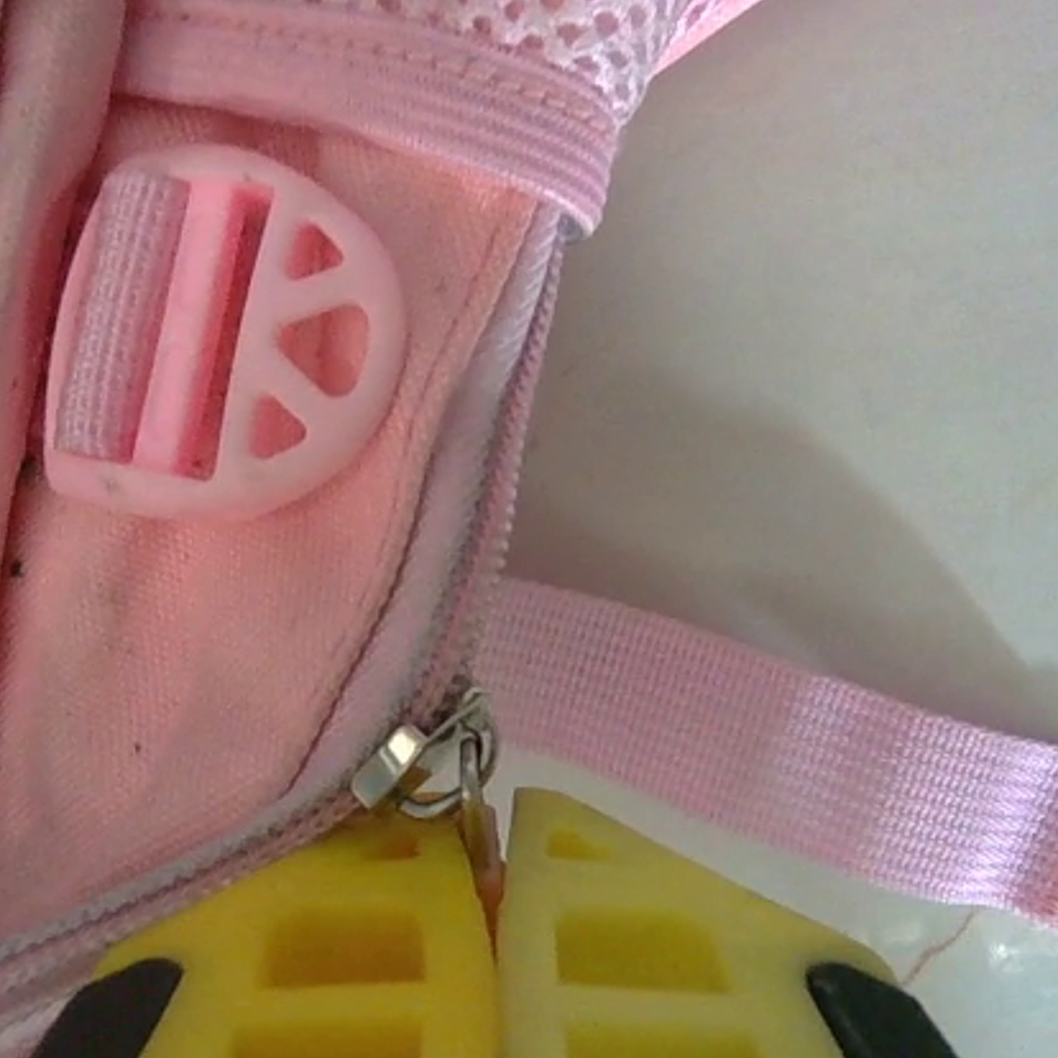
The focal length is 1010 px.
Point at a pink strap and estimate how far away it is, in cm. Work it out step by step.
Pixel: (926, 803)
Endpoints: (795, 849), (847, 684)
Span in the image = sqrt((847 - 795)**2 + (849 - 684)**2) = 173 px
Actual span ~ 2.4 cm
Depth = focal length * actual span / span in the image = 1010 * 2.4 / 173 = 14.0 cm
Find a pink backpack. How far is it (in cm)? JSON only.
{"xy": [123, 221], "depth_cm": 8.3}
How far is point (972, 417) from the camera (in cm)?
13.5
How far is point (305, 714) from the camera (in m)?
0.083
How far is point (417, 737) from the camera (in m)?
0.082
